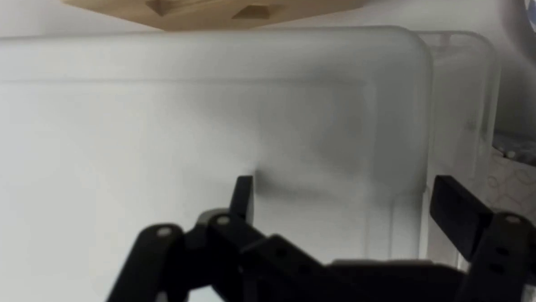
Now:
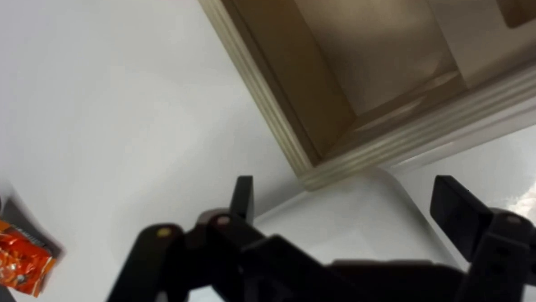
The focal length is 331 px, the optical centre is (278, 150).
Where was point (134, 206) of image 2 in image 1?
out of view
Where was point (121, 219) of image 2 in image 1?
out of view
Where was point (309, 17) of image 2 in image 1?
out of view
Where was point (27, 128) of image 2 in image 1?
out of view
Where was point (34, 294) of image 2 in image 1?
out of view
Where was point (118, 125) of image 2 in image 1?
out of view
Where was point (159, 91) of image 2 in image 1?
out of view
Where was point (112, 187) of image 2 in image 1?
out of view
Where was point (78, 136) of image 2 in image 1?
out of view
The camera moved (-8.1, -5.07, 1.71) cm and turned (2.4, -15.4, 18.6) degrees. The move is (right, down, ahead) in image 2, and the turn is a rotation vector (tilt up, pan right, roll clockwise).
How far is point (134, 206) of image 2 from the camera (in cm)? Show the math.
Same point in image 1: out of view, so can't triangulate
Depth by eye ≈ 38.1 cm
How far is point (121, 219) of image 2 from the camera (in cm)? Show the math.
Same point in image 1: out of view, so can't triangulate
Depth by eye ≈ 39.6 cm
